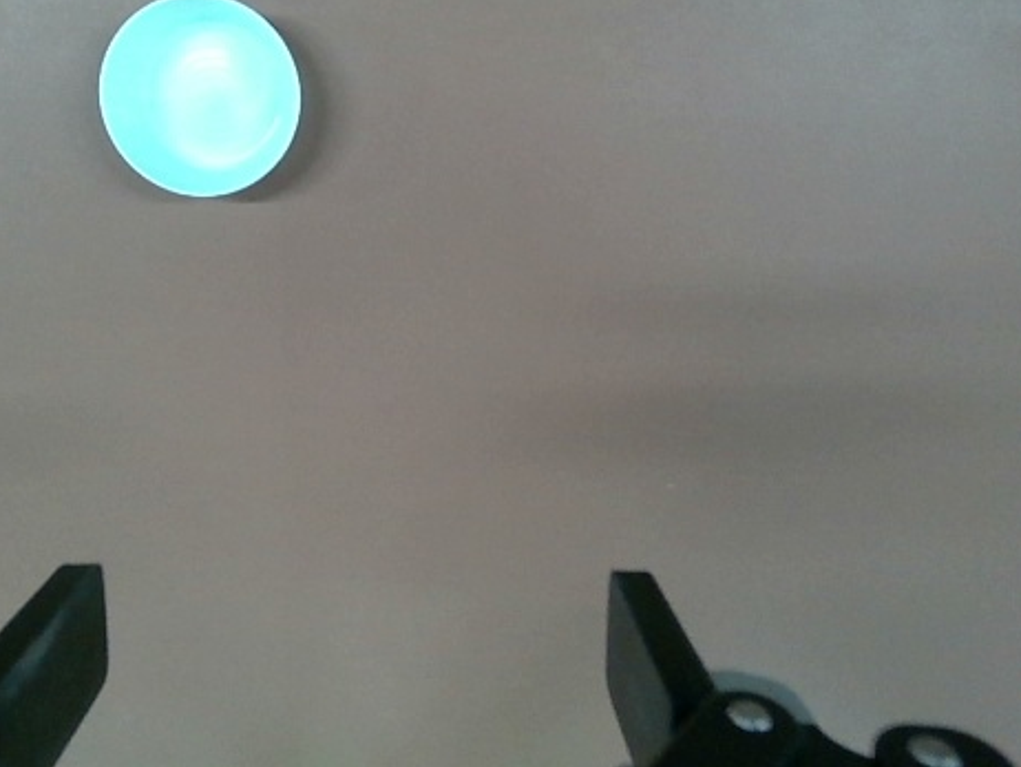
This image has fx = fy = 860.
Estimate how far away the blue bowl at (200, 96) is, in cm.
51.7
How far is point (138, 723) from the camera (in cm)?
63.0
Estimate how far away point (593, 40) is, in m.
0.550
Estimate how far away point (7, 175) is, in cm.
55.7
